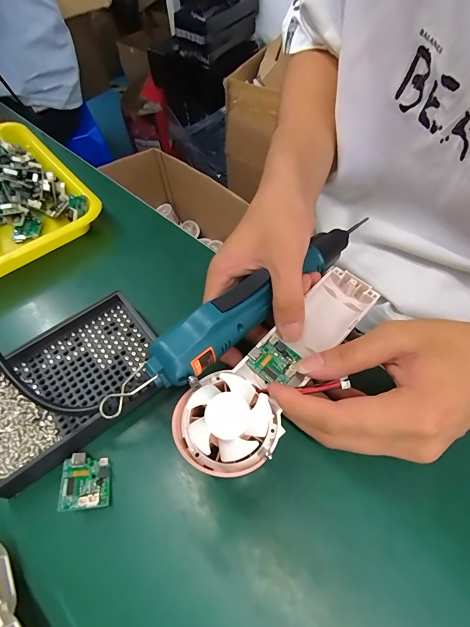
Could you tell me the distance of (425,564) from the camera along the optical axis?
189 millimetres

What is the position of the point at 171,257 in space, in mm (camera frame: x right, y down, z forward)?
(-65, -58, 325)

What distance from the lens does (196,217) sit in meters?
1.021

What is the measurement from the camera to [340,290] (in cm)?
25.2

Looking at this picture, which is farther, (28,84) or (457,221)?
(28,84)

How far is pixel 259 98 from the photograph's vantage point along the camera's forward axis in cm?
88.9

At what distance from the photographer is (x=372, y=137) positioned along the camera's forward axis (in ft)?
0.933

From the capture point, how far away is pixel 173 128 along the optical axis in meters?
1.390

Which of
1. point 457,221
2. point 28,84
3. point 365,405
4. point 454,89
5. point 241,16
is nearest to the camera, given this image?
point 365,405

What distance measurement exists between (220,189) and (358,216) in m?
0.567

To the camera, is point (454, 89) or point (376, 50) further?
point (376, 50)

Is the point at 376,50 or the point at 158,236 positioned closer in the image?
the point at 376,50

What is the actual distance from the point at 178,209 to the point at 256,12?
79.6 centimetres

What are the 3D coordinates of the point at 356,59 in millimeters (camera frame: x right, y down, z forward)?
(91, -192, 239)

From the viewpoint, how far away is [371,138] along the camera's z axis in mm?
285

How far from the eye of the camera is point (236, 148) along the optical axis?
3.373 ft

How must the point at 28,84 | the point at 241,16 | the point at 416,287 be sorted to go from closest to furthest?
1. the point at 416,287
2. the point at 28,84
3. the point at 241,16

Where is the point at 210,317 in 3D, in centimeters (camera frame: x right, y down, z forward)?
(-1.6, 0.3, 20.2)

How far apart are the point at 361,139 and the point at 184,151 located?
1.363m

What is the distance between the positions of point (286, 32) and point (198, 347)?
34.7cm

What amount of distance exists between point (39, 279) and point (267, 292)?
0.232 meters

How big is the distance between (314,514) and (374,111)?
1.034 feet

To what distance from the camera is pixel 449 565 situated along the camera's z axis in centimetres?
18.8
